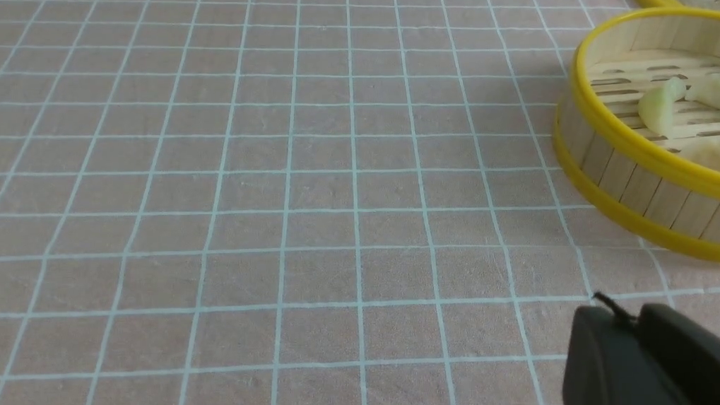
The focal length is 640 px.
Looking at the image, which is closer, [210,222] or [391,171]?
[210,222]

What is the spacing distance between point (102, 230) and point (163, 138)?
94 mm

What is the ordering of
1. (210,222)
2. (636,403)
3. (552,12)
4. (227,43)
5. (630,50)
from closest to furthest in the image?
(636,403), (210,222), (630,50), (227,43), (552,12)

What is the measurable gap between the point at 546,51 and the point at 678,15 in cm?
11.2

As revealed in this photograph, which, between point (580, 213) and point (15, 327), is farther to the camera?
point (580, 213)

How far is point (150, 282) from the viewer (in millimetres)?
395

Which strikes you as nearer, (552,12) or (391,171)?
(391,171)

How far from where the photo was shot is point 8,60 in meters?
0.55

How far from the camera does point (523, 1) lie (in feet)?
2.12

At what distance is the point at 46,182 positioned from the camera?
452 mm

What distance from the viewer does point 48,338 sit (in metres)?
0.37

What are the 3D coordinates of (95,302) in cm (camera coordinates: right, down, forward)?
(-15.6, 5.9, 38.4)

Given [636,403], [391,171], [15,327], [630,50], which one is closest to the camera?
[636,403]

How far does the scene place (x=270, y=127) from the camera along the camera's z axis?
49.9 cm

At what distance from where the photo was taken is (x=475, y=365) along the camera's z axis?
0.36 metres

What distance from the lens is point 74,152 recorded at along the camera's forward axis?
0.47 m

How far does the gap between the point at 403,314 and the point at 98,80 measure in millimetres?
332

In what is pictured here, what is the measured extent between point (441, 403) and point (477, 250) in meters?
0.11

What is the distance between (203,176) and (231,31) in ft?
0.64

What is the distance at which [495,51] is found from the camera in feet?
1.91

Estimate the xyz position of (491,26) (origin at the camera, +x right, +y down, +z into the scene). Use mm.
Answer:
(127, -170, 611)

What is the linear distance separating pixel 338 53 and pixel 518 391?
1.129ft

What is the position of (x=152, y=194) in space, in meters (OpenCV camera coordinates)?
(-0.143, -0.006, 0.447)
